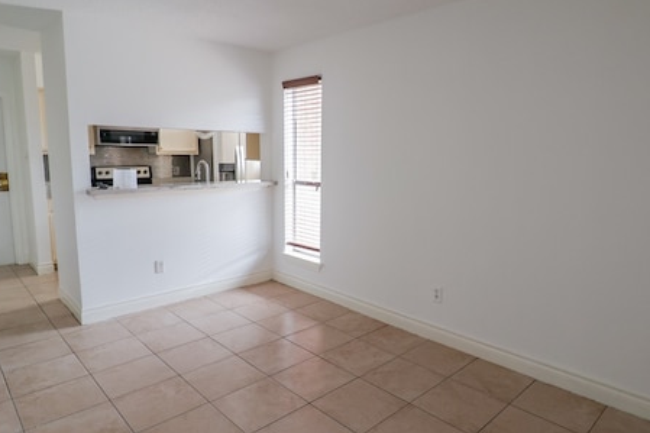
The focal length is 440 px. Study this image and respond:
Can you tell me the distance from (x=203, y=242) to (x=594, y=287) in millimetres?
3356

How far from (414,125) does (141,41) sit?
2391mm

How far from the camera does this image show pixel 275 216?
4.86 m

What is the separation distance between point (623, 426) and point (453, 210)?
1.59 metres

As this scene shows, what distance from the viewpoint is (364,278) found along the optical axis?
153 inches

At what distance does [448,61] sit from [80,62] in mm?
2797

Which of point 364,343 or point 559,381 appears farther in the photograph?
point 364,343

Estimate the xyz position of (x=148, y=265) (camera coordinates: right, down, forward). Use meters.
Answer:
(-1.58, 0.44, 4.03)

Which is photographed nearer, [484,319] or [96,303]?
[484,319]

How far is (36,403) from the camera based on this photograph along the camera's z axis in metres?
2.62

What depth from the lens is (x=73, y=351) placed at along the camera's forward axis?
129 inches

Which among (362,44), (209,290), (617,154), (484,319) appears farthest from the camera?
(209,290)

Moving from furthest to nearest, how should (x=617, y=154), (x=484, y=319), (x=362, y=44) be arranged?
(x=362, y=44) → (x=484, y=319) → (x=617, y=154)

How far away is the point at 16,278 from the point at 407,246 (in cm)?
442

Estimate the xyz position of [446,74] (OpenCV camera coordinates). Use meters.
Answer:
(0.87, -1.01, 3.05)

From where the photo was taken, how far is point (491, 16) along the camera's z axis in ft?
9.06

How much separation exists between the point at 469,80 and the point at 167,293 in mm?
3211

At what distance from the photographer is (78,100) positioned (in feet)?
11.5

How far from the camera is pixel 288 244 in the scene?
15.6ft

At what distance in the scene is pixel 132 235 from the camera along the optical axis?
154 inches

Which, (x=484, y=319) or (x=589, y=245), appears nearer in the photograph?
(x=589, y=245)

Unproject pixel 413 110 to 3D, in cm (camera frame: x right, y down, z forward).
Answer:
(68, -81, 329)

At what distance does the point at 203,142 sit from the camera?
14.1 ft
